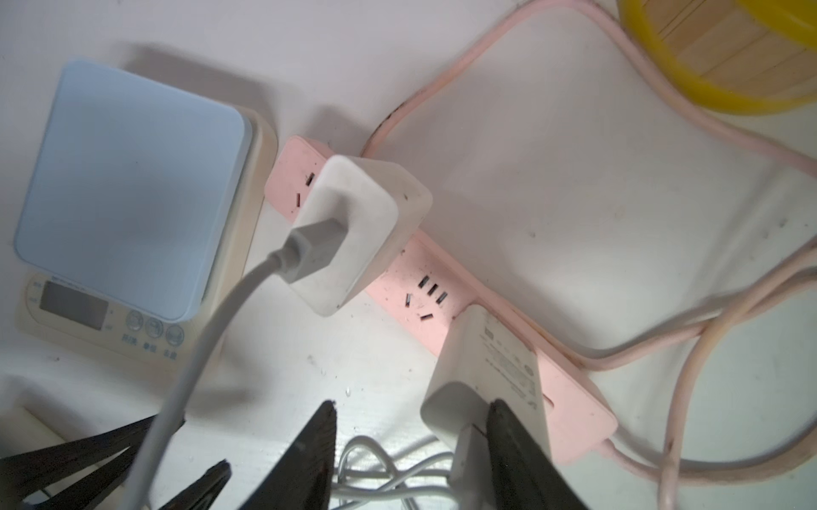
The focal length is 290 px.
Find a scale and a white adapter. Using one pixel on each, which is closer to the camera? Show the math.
Scale: at (120, 298), depth: about 16.3 cm
White adapter: at (486, 369), depth: about 10.6 cm
Depths: 10.6 < 16.3
Answer: white adapter
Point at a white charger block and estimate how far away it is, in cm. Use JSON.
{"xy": [367, 194], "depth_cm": 9.8}
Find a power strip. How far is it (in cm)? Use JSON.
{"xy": [427, 287], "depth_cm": 14.8}
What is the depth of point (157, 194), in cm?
16.1
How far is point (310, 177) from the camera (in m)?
0.155
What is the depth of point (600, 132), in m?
0.174
